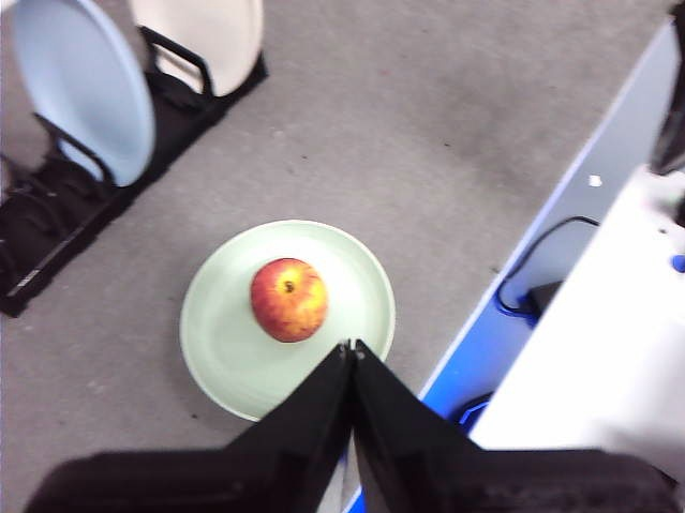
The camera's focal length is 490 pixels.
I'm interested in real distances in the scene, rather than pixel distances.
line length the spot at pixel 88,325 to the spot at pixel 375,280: 29.2 cm
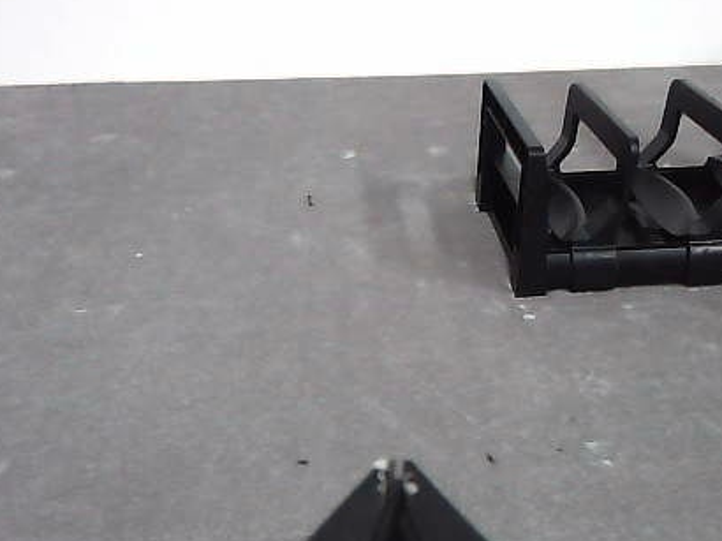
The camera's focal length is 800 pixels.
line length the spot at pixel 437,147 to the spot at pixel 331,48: 21.4 cm
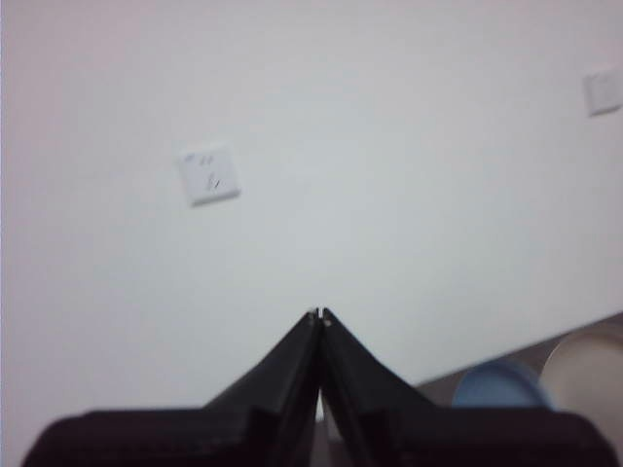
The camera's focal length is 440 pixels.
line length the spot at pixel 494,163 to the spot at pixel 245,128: 48.1 cm
